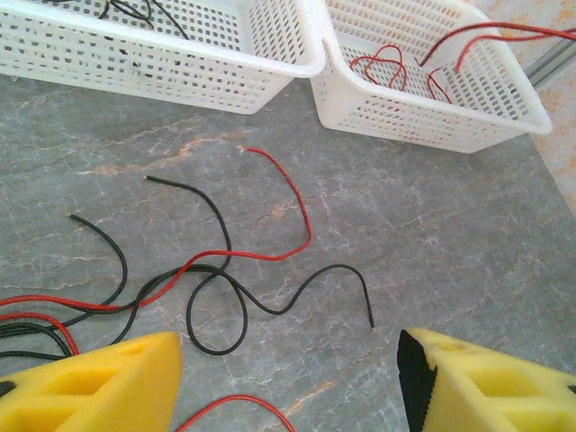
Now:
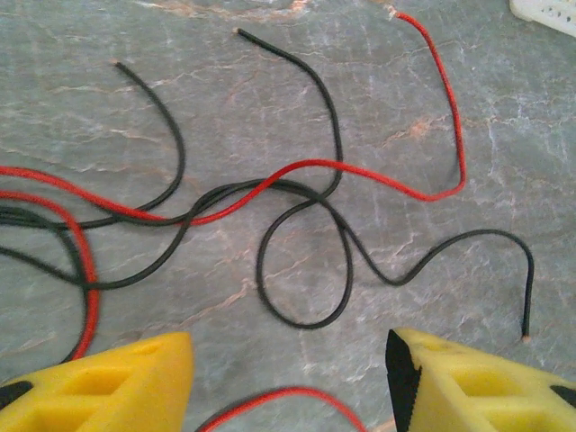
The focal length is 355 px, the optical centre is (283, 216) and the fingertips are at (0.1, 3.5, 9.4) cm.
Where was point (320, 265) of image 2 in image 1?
[229, 313]
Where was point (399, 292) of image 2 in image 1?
[284, 318]
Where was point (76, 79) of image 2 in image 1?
[44, 230]
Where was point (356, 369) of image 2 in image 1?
[266, 375]
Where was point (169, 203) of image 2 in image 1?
[121, 296]
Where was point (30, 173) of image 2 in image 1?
[23, 298]
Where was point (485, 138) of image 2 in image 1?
[322, 207]
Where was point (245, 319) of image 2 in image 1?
[185, 360]
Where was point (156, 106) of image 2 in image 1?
[101, 236]
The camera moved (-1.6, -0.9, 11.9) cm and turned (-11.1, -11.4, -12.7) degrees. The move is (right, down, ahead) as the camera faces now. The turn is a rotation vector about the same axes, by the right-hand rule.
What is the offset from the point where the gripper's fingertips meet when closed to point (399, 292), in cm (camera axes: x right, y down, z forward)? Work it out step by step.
Same point in image 1: (284, 318)
Lens distortion: small
With the camera's turn undone = (284, 318) rotated by (11.1, 11.4, 12.7) degrees = (339, 253)
Disparity in x = 339 - 399 = -60 px
Pixels from centre = 339 - 283 = 56 px
Depth = (focal length * move right - pixels from centre * move ahead) / disparity = (355 * (-1.6) - 56 * 11.9) / (-60) = (-568 - 666.4) / (-60) = -1234.4 / (-60) = 20.6 cm
Right of the camera = (x - centre x) * depth / focal length = (399 - 283) * 20.6 / 355 = 6.7 cm
Down from the camera = (y - centre y) * depth / focal length = (292 - 216) * 20.6 / 355 = 4.4 cm
Offset = (right, down, depth) - fingertips = (6.7, 4.4, 20.6) - (0.1, 3.5, 9.4) = (6.6, 0.9, 11.2) cm
Between the fingers? no
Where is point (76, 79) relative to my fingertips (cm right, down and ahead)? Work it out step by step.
Same point in image 1: (44, 230)
Lens distortion: small
With the camera's turn undone = (44, 230) rotated by (11.1, 11.4, 12.7) degrees = (141, 122)
Disparity in x = 141 - 76 = 65 px
Pixels from centre = 141 - 283 = -142 px
Depth = (focal length * move right - pixels from centre * move ahead) / disparity = (355 * (-1.6) - (-142) * 11.9) / 65 = (-568 - (-1689.8)) / 65 = 1121.8 / 65 = 17.3 cm
Right of the camera = (x - centre x) * depth / focal length = (76 - 283) * 17.3 / 355 = -10.1 cm
Down from the camera = (y - centre y) * depth / focal length = (79 - 216) * 17.3 / 355 = -6.7 cm
Offset = (right, down, depth) - fingertips = (-10.1, -6.7, 17.3) - (0.1, 3.5, 9.4) = (-10.2, -10.2, 7.9) cm
Between the fingers? no
